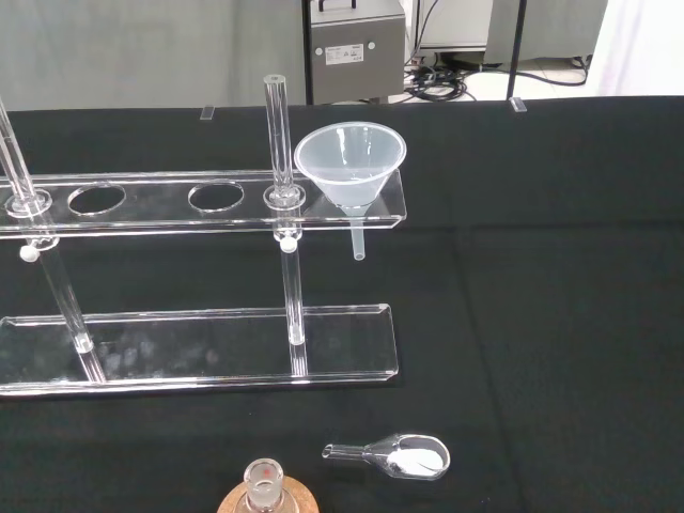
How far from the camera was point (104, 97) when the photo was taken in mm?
1730

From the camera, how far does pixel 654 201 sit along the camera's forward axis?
840mm

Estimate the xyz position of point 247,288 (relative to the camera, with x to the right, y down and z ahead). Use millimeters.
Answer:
(-107, 34, 717)

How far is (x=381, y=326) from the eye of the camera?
26.47 inches

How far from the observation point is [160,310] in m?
0.692

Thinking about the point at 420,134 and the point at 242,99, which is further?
the point at 242,99

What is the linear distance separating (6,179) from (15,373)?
201 millimetres

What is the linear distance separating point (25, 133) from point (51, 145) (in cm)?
6.2

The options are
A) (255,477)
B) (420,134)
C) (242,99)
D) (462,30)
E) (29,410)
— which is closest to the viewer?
(255,477)

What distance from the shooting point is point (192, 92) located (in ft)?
5.770

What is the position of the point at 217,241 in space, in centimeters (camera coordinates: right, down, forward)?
(-15.2, -2.0, 78.0)

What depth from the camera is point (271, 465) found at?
460 millimetres

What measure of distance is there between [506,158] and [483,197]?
10.5cm

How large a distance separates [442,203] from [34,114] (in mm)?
649

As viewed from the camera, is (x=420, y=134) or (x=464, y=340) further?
(x=420, y=134)

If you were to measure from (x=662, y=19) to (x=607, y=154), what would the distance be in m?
0.669

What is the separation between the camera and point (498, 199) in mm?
845

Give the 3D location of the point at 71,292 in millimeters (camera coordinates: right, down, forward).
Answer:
(-249, 32, 599)

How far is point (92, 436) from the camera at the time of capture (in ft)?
1.885

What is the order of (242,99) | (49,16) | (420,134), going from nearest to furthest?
(420,134) → (49,16) → (242,99)

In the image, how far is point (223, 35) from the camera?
168.3 cm

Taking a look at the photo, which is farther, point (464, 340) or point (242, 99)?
point (242, 99)

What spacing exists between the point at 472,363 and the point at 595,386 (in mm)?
113
